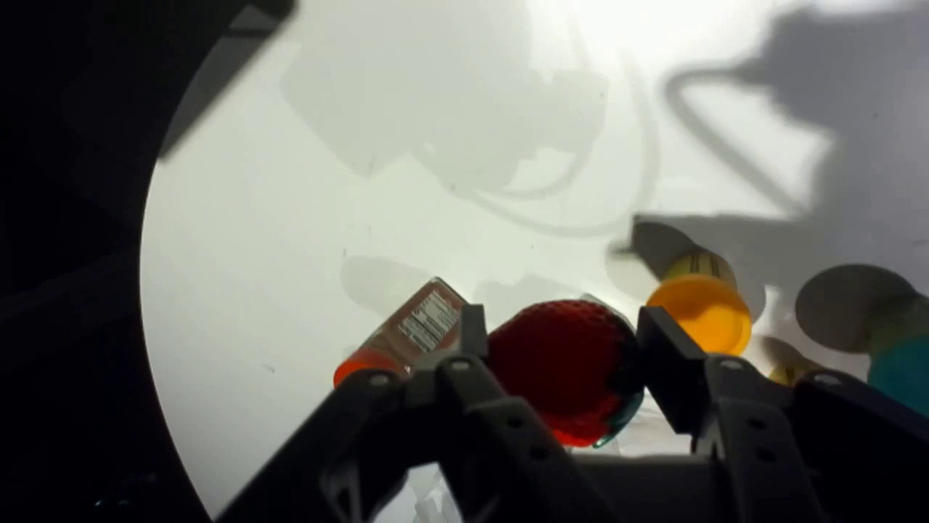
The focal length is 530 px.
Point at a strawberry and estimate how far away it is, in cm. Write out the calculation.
Position in the image: (555, 363)
Edges: (520, 310), (630, 419)
Apparent size = sqrt((630 - 520)^2 + (419 - 310)^2) = 155 px
True size ≈ 4.4 cm
Distance from the camera = focal length * true size / apparent size = 530 * 4.4 / 155 = 15.0 cm
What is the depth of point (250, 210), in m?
0.44
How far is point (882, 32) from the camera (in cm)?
23.5
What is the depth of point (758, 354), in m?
0.32
